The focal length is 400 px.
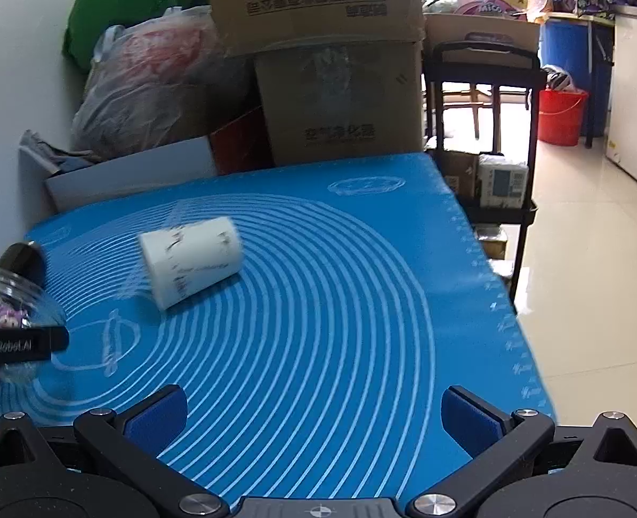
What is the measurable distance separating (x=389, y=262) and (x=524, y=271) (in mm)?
836

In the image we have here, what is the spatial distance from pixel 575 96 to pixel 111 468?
7.359 feet

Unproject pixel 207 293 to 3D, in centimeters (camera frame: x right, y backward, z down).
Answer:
(-9.5, -33.2, 2.8)

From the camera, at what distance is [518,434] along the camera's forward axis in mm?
74

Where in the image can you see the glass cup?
(10, 316)

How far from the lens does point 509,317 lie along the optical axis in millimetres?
255

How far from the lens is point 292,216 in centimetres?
42.5

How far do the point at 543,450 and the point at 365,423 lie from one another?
14.1 centimetres

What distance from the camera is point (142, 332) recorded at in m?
0.301

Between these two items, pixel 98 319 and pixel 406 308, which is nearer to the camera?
pixel 406 308

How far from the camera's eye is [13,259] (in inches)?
13.40

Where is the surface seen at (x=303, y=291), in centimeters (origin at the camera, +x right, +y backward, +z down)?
(-1.2, -31.5, 2.5)

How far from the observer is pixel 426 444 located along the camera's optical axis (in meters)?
0.188

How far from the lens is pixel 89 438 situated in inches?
2.73

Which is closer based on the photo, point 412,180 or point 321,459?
point 321,459

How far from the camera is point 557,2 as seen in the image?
1.532 metres

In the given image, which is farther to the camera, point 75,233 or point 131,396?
point 75,233

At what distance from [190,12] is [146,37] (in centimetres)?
8.7
